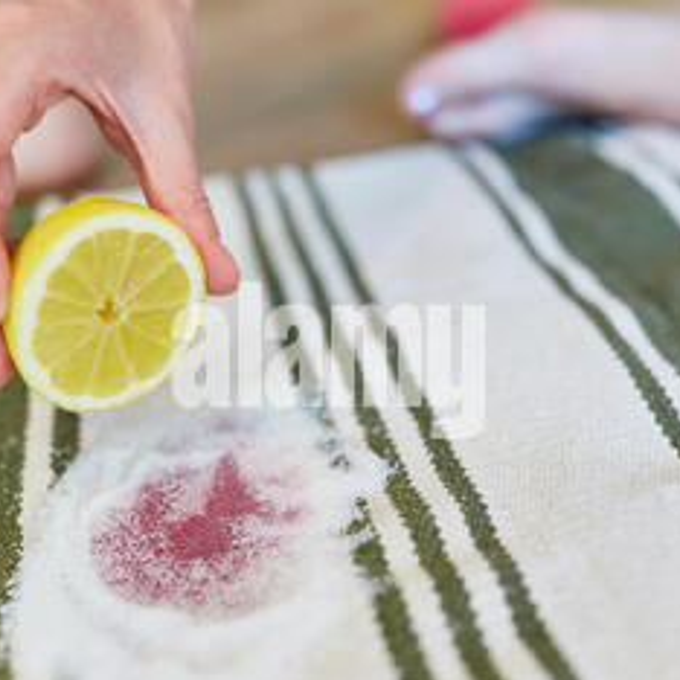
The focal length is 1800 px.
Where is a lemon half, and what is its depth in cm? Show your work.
Pixel: (103, 303)
Endpoints: (53, 402), (149, 210)
Apparent size = √((149 - 53)² + (402 - 210)²) = 215 px
True size ≈ 6.2 cm
Distance = focal length · true size / apparent size = 1800 · 6.2 / 215 = 51.9 cm
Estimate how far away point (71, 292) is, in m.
0.516
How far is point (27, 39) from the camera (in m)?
0.518
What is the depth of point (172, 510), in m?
0.549
